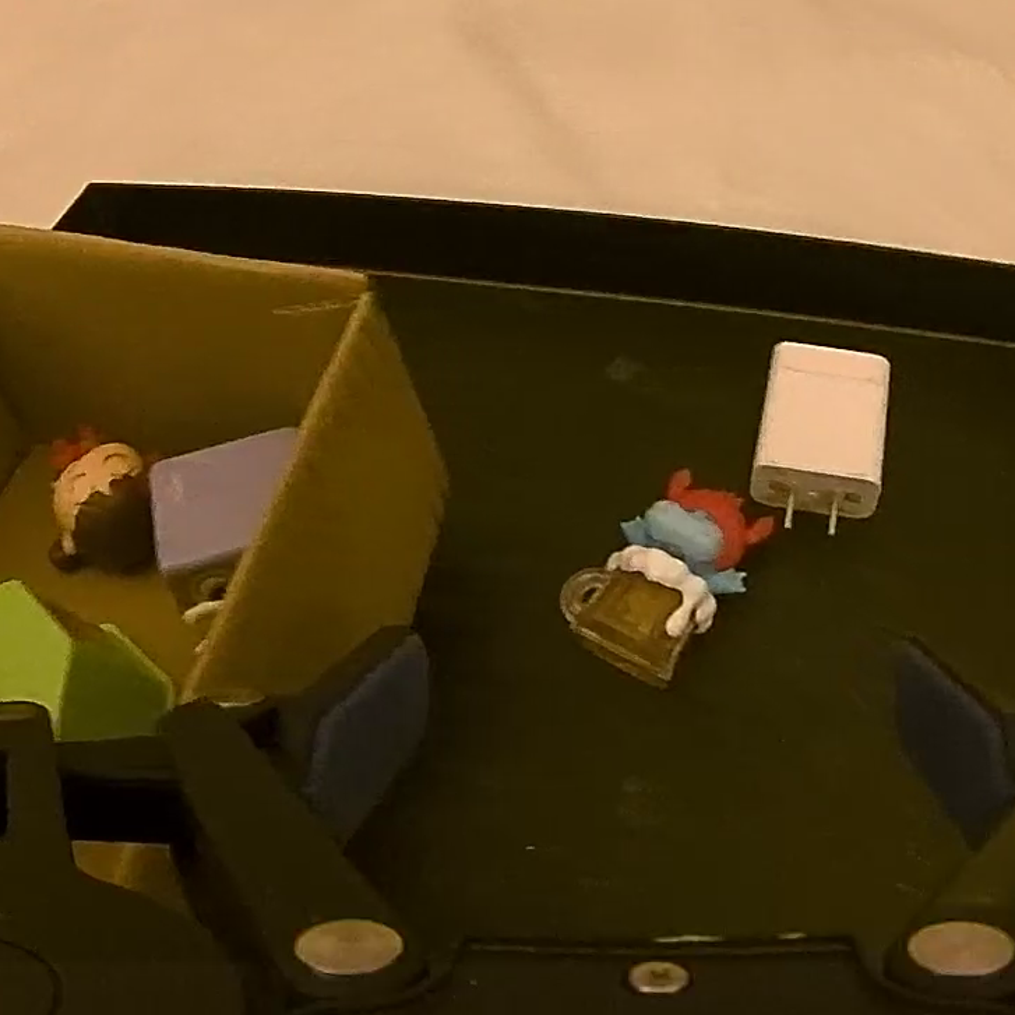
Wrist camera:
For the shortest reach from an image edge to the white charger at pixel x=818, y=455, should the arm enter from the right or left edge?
right
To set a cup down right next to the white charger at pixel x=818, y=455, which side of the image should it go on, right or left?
right
